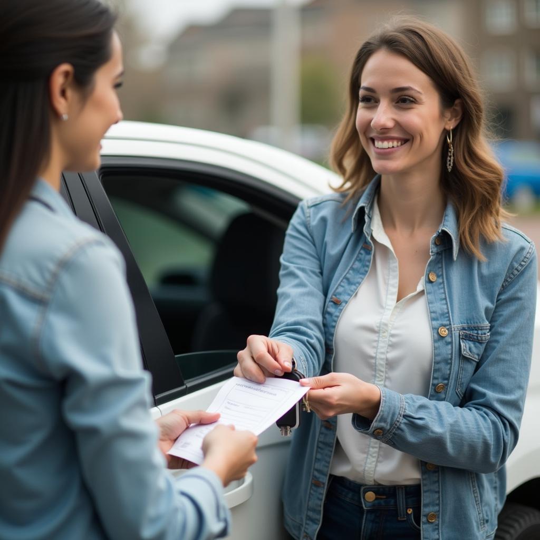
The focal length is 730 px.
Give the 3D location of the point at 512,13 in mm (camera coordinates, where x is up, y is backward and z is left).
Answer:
(17945, -50812, -16986)

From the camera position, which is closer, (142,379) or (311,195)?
(142,379)

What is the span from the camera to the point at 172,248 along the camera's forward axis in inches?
393

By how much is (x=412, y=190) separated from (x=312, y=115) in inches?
1865

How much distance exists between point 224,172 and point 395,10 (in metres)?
0.91

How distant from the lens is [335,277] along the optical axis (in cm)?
206

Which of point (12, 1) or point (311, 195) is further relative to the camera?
point (311, 195)

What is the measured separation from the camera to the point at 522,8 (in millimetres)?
50250

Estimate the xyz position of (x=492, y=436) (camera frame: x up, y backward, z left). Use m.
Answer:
(-0.42, -1.82, -0.56)

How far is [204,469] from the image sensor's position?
50.1 inches

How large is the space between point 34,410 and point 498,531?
1685 mm

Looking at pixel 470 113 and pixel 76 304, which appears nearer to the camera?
pixel 76 304

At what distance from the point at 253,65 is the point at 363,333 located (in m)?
61.0

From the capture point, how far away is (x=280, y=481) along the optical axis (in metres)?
2.11

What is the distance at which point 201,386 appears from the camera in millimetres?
1976

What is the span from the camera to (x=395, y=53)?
204 cm

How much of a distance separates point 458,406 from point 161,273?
3.59 metres

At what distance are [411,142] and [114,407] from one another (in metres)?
1.30

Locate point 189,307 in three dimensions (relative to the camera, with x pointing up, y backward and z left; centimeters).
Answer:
(-21, -407, 45)

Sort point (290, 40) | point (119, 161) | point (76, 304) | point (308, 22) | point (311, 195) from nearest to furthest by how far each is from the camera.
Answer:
point (76, 304)
point (119, 161)
point (311, 195)
point (290, 40)
point (308, 22)

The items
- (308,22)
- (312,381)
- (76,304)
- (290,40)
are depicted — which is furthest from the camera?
(308,22)

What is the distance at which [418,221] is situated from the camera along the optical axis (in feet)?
6.89

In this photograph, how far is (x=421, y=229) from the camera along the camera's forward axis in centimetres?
209
